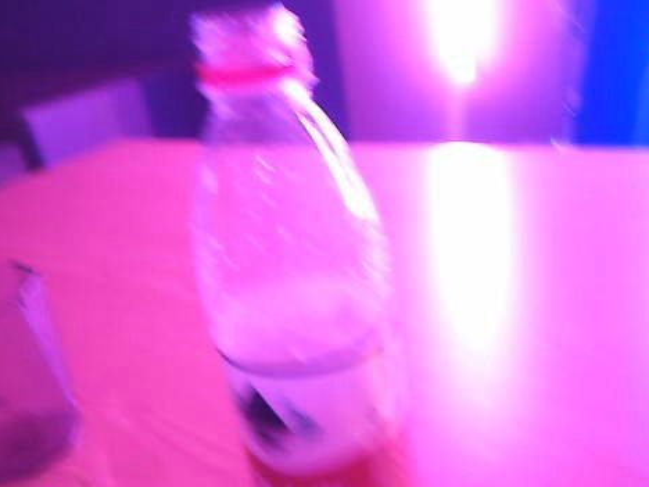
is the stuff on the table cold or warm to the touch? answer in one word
unknown
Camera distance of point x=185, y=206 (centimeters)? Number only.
77.4
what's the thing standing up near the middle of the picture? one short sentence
it's a clear plastic bottle with a label.
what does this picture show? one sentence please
a blurry shot of a clear plastic bottle with a label standing on a table under strong pink and purple light, with part of another see-through object at the left edge.
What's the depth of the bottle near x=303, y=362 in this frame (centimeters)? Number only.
19.8
